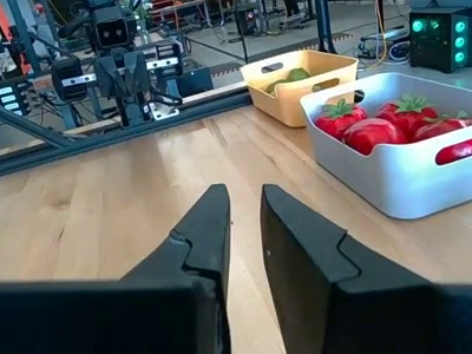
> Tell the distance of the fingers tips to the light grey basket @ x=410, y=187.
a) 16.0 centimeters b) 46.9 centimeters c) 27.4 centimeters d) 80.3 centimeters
c)
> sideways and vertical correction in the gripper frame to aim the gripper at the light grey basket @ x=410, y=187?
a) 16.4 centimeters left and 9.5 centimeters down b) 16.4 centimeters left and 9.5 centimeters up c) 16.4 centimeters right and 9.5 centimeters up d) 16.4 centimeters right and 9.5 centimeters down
d)
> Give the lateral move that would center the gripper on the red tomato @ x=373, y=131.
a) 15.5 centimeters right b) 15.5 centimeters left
a)
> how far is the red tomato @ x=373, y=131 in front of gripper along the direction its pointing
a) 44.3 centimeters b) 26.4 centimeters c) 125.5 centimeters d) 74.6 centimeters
b)
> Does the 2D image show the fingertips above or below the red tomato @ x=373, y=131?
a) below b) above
a)
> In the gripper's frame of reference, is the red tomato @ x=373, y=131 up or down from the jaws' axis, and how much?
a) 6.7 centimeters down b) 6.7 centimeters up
a)
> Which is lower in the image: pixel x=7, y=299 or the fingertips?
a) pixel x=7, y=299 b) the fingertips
a)
